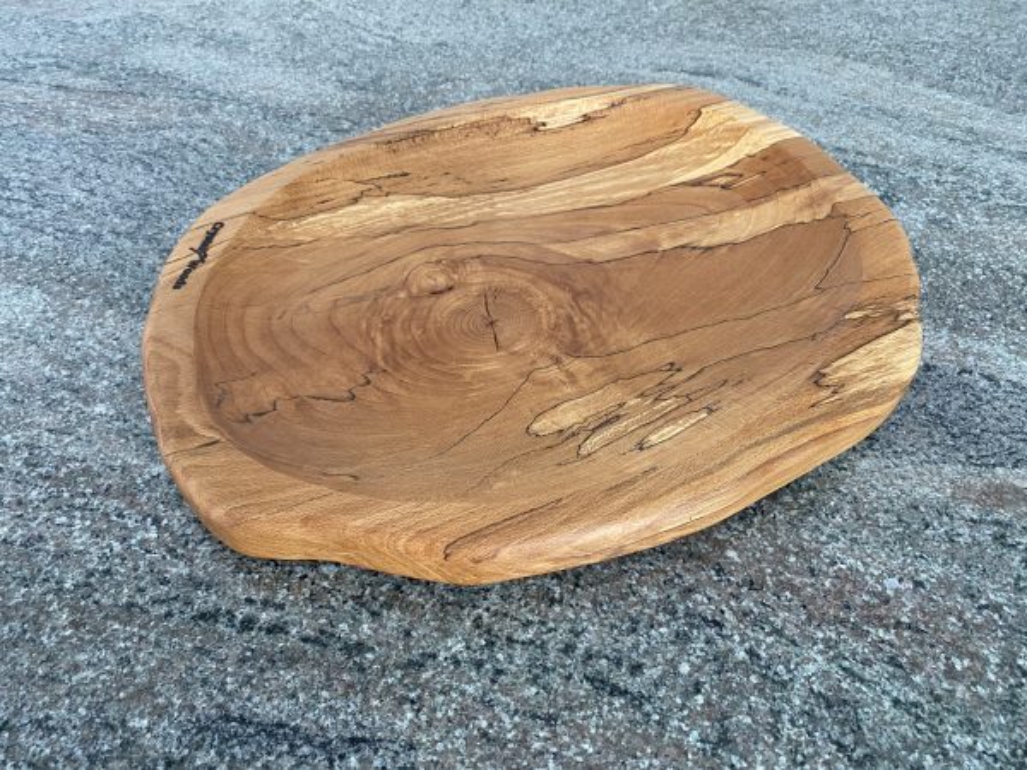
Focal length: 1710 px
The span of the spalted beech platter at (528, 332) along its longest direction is 15.7 inches.
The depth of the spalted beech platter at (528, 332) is 35.8 inches.
